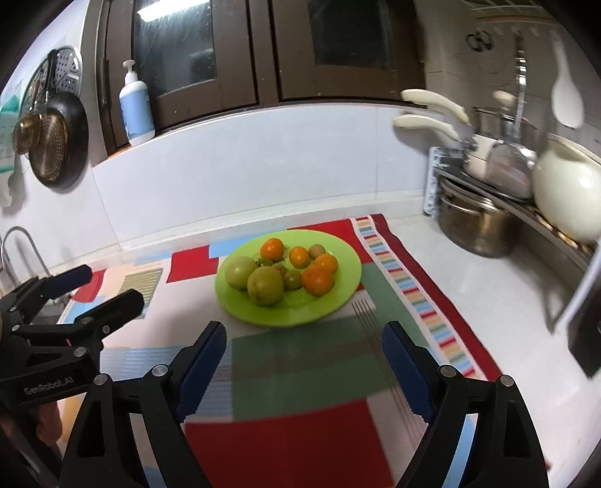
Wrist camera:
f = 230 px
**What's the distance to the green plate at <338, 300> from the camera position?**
~0.284 meters

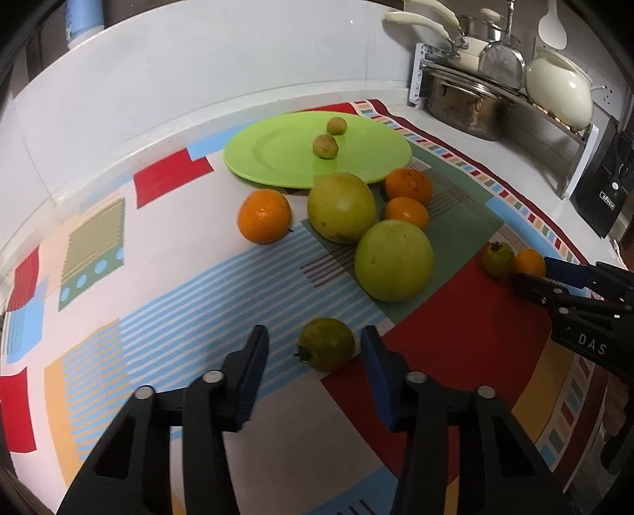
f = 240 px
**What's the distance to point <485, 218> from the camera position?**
~0.202 meters

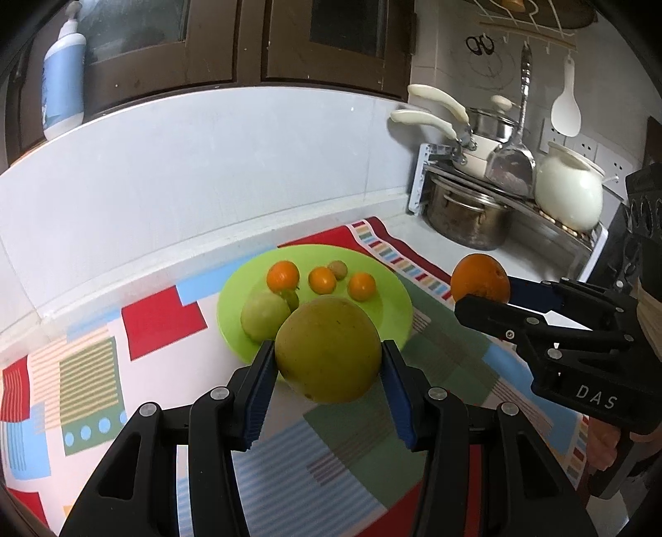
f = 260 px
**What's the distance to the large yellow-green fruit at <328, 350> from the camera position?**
~0.096 meters

